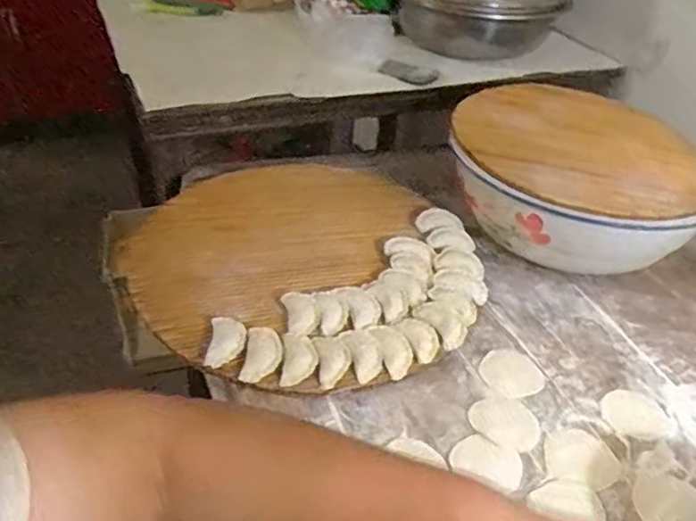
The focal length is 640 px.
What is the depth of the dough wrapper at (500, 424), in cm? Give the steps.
Endpoints: (473, 403), (539, 441)
Physical size ≈ 7.9 cm
Size in the image = √((539 - 473)² + (441 - 403)²) = 76 px
Distance from the camera = focal length · physical size / size in the image = 640 · 7.9 / 76 = 66.5 cm
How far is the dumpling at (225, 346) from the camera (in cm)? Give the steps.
Endpoints: (228, 317), (219, 368)
Physical size ≈ 5.6 cm
Size in the image = √((228 - 219)² + (368 - 317)²) = 52 px
Distance from the camera = focal length · physical size / size in the image = 640 · 5.6 / 52 = 68.9 cm
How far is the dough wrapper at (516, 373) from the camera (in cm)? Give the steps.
Endpoints: (479, 374), (544, 374)
Physical size ≈ 7.3 cm
Size in the image = 544 - 479 = 65 px
Distance from the camera = focal length · physical size / size in the image = 640 · 7.3 / 65 = 71.9 cm
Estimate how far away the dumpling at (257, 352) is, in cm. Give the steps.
Endpoints: (258, 327), (258, 382)
Physical size ≈ 5.8 cm
Size in the image = 382 - 327 = 55 px
Distance from the camera = focal length · physical size / size in the image = 640 · 5.8 / 55 = 67.5 cm
